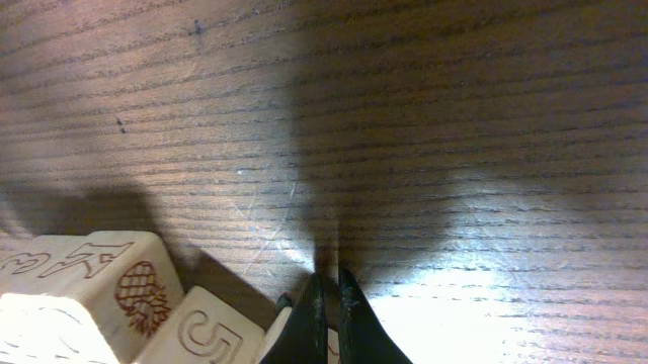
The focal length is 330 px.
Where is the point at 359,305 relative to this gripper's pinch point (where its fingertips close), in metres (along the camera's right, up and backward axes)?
(0.009, 0.007, 0.023)

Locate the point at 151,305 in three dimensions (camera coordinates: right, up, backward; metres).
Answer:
(-0.051, -0.038, -0.098)

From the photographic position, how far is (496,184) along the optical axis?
0.072m

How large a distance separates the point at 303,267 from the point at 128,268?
0.050 meters

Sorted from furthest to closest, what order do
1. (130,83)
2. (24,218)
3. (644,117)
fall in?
1. (24,218)
2. (130,83)
3. (644,117)

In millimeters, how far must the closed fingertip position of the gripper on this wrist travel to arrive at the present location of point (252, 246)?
26

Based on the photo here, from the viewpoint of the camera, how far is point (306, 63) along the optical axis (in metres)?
0.072

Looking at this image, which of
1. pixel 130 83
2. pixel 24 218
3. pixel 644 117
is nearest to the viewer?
pixel 644 117

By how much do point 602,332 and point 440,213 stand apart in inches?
2.01

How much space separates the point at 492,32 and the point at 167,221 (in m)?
0.100

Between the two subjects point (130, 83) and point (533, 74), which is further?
point (130, 83)

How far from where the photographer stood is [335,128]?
77 millimetres

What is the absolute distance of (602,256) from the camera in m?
0.073

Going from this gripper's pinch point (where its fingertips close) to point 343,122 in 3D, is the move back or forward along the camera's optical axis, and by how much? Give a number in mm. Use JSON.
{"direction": "back", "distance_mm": 19}

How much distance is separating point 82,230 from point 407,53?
0.402ft

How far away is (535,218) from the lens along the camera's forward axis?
7.3 centimetres

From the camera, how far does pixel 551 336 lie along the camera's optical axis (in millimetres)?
85

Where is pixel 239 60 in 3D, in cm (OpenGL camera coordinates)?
(-1.9, 2.8, -7.5)

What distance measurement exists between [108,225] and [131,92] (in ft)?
0.170

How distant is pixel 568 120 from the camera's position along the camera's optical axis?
6.4cm

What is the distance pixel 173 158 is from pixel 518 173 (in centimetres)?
8.7

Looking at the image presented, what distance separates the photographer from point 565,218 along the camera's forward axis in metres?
0.072

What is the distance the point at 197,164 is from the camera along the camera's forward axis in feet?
0.298

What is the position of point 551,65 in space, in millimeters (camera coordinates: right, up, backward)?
(43, 21, -60)

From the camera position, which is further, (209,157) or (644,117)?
(209,157)

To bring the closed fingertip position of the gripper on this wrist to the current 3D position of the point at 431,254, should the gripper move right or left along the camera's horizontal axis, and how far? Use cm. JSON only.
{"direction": "right", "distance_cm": 2.9}
